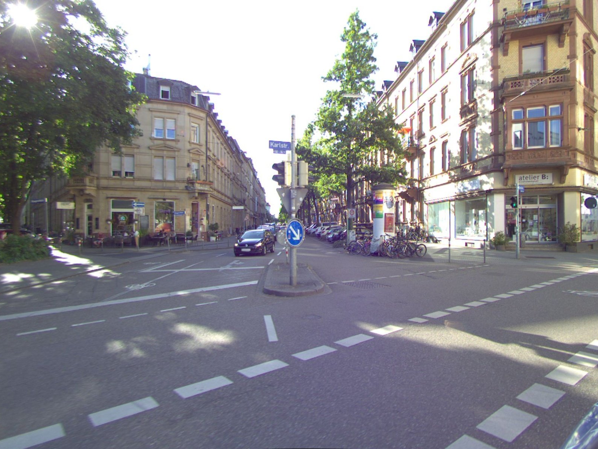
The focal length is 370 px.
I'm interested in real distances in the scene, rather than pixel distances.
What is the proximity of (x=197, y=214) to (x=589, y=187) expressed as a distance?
3044 cm

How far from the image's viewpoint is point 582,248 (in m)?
19.9

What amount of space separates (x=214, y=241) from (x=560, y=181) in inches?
1092

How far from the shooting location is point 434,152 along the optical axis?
30610 mm

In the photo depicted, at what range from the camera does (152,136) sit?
33376mm

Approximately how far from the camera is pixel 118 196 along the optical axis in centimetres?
3240

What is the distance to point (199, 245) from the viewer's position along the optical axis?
99.7 feet

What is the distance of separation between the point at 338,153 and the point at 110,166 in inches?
782

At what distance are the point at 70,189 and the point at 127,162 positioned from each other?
4984 mm

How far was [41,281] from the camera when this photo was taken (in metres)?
11.6

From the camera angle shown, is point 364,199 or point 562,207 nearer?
point 562,207

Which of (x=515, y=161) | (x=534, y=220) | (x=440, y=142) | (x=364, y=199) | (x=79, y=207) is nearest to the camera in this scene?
(x=515, y=161)

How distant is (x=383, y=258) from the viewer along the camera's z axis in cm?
1855

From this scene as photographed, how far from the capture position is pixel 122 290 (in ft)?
31.2

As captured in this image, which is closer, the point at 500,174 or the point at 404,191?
the point at 500,174

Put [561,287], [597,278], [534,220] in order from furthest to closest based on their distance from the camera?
[534,220] → [597,278] → [561,287]

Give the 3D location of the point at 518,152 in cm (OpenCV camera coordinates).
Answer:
(1203, -380, 2003)

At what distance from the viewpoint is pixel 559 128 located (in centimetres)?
2009

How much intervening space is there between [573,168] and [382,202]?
1049 centimetres

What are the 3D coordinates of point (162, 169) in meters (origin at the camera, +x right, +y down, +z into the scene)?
(-12.34, -4.78, 33.90)

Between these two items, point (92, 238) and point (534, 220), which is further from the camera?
point (92, 238)

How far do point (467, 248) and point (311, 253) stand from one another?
30.3 feet

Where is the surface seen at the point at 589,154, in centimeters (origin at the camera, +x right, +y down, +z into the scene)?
(1691, -391, 2113)
